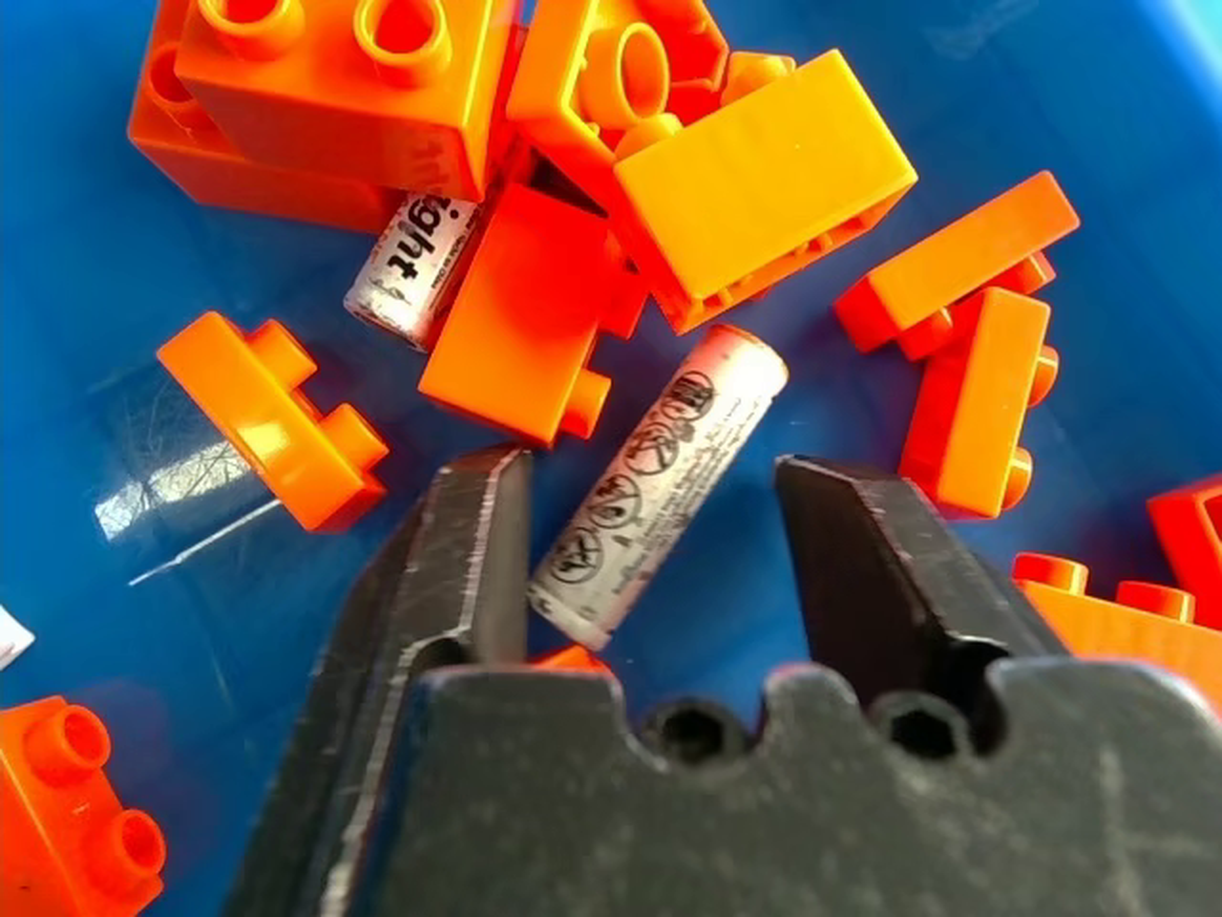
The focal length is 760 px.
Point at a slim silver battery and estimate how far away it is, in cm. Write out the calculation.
Location: (659, 484)
Edges: (557, 627), (757, 338)
Apparent size = √((757 - 557)² + (627 - 338)²) = 351 px
True size ≈ 4.8 cm
Depth = focal length · true size / apparent size = 760 · 4.8 / 351 = 10.4 cm
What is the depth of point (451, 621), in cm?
6.5
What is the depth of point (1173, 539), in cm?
10.6
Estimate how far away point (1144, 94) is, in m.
0.113
